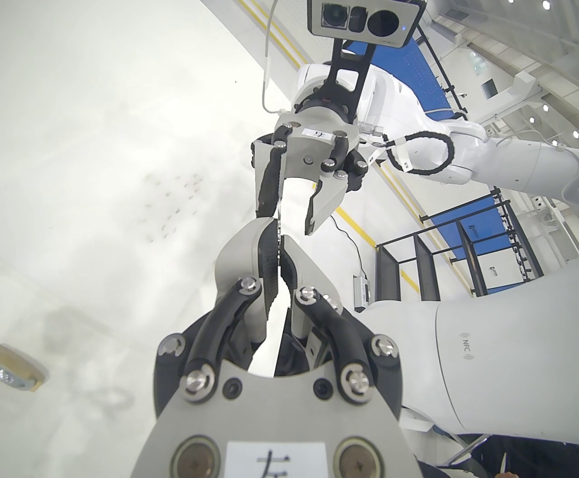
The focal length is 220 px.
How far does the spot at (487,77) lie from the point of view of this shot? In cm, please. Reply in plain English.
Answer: The distance from the camera to the spot at (487,77) is 352.6 cm.
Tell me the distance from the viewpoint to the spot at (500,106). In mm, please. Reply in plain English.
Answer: The spot at (500,106) has a depth from the camera of 3319 mm.
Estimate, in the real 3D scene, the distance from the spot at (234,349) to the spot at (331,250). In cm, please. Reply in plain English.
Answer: The vector from the spot at (234,349) to the spot at (331,250) has a length of 171.2 cm.
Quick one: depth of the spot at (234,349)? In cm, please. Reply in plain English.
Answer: The z-distance from the camera to the spot at (234,349) is 7.8 cm.
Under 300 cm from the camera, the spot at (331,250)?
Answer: Yep.
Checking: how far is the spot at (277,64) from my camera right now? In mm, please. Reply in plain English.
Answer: In this image, the depth of the spot at (277,64) is roughly 2175 mm.
